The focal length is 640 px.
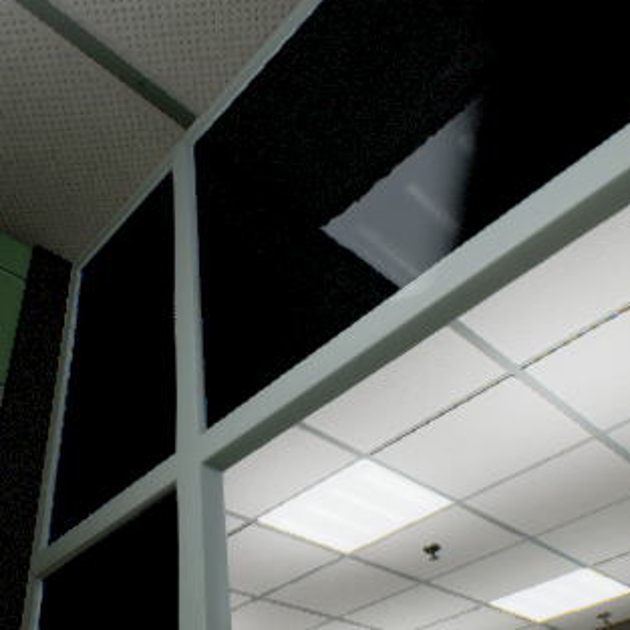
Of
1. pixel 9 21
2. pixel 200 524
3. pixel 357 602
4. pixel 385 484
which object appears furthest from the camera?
pixel 357 602

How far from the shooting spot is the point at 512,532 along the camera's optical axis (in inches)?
194

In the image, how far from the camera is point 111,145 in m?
2.19

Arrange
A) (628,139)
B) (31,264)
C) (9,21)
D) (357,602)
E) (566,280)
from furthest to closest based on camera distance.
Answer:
(357,602) → (566,280) → (31,264) → (9,21) → (628,139)

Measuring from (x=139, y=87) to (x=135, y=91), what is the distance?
0.06 feet

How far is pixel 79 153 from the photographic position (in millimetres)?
2186

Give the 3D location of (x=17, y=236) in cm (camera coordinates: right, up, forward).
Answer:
(-114, 29, 237)

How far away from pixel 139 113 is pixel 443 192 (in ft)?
4.25

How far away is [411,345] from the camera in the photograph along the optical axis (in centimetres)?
113

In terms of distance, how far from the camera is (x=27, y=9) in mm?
1858

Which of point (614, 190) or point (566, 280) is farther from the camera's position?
point (566, 280)

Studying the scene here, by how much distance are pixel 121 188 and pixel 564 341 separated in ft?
7.44

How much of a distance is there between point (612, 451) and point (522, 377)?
116cm

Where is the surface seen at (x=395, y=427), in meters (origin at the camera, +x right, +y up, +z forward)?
(0.44, -0.65, 3.68)

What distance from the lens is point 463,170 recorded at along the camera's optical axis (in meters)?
1.20

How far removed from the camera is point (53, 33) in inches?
75.1

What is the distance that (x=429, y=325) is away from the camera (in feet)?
3.61

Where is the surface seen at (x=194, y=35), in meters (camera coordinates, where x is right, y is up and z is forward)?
(-0.38, 0.83, 1.99)

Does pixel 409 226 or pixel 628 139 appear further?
pixel 409 226

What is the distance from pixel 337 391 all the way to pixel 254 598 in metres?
4.75

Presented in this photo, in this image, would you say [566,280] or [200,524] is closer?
[200,524]

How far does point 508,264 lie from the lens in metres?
1.03

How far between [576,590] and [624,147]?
6.15 m
